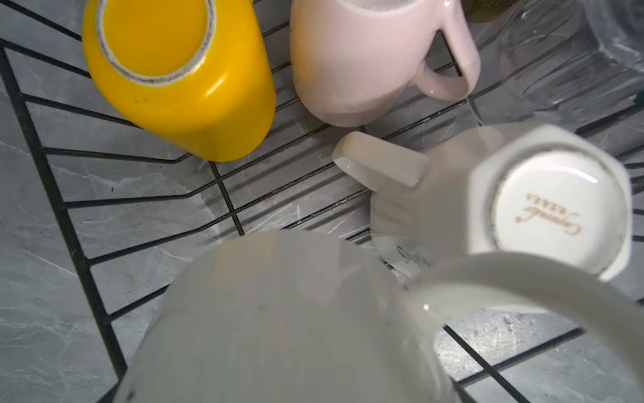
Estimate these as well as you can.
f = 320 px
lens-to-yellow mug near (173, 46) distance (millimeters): 128
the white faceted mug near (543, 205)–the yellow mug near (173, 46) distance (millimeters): 152
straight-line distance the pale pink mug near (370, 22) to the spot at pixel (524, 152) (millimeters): 73
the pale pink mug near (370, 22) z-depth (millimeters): 130
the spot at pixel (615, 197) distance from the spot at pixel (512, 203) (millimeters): 34
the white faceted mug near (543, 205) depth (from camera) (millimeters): 120
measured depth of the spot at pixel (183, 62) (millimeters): 128
